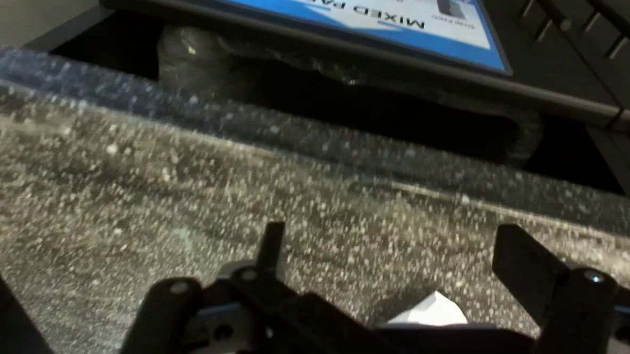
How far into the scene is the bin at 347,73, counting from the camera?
0.365 meters
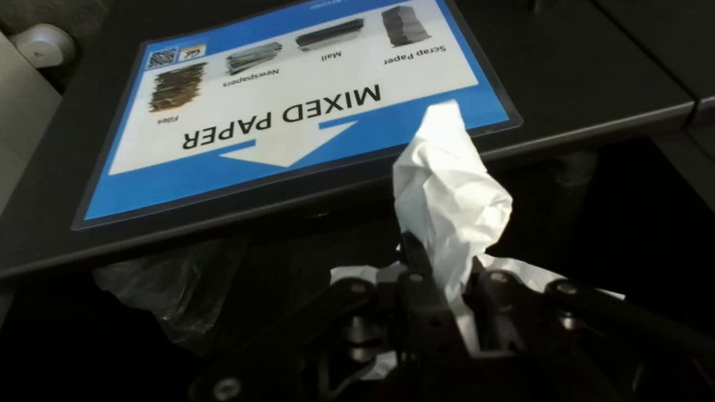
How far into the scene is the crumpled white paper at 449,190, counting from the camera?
0.144 meters
